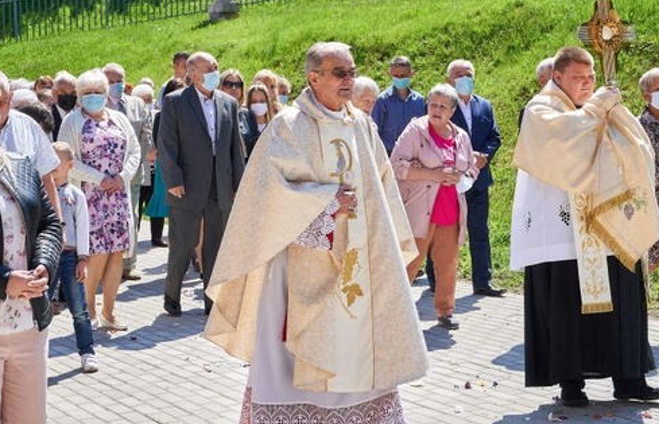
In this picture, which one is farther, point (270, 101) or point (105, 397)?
point (270, 101)

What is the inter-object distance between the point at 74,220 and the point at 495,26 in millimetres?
11966

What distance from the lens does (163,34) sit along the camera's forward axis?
28.2 m

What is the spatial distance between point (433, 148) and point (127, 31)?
62.8 ft

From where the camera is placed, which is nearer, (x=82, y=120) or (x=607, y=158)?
(x=607, y=158)

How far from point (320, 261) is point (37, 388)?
6.72ft

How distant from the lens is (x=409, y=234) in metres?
7.98

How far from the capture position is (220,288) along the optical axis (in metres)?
7.86

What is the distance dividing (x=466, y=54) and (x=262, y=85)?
6.99 metres

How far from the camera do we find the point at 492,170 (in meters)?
17.4

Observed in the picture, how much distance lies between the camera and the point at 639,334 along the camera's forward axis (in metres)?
8.73

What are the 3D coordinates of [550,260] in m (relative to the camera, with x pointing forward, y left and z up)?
(8.76, -1.34, -0.29)

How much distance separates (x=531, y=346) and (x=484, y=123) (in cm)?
451

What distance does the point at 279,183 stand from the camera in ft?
24.9

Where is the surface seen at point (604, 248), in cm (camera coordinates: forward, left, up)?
(871, -166, -22)

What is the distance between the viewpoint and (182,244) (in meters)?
12.2

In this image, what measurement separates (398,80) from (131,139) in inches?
112

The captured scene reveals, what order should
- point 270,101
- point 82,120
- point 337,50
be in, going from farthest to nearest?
point 270,101, point 82,120, point 337,50

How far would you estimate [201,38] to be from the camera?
26.7 m

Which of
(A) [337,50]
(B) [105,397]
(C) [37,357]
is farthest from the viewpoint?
(B) [105,397]

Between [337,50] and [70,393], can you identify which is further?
[70,393]

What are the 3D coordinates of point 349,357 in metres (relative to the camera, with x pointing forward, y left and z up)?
(7.51, -0.11, -0.76)

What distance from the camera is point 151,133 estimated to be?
15384 mm
